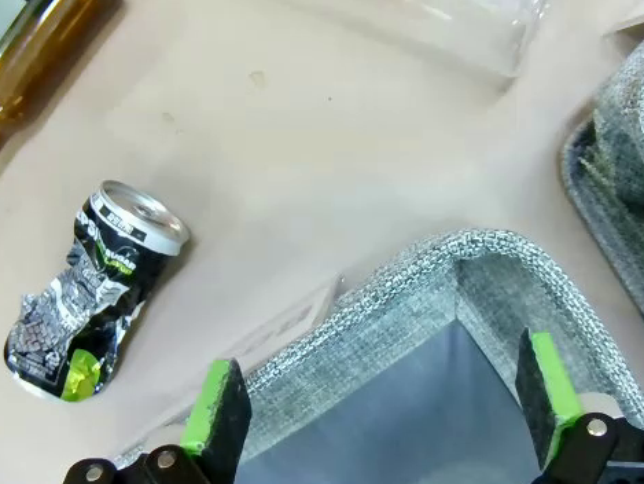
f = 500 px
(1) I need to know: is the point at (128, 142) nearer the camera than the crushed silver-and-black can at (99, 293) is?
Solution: No.
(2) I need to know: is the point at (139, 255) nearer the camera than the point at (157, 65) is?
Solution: Yes.
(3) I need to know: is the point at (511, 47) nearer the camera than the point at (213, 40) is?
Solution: Yes.
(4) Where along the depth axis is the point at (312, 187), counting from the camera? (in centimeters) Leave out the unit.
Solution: 25.7
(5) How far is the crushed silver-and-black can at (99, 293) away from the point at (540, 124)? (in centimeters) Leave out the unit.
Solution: 23.9
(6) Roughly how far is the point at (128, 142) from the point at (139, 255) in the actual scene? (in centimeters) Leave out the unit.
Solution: 9.4
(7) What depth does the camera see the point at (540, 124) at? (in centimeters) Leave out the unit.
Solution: 23.3
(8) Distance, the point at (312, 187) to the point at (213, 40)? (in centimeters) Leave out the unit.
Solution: 11.1
